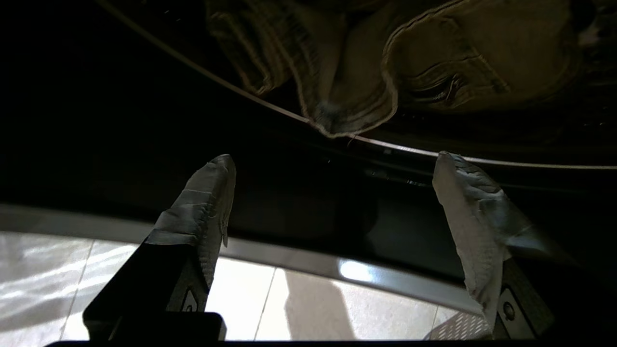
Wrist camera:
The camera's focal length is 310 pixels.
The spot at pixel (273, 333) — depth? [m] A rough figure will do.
approximately 0.60 m
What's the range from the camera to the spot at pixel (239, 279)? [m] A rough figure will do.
approximately 0.61 m
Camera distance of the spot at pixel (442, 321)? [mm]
approximately 638 mm
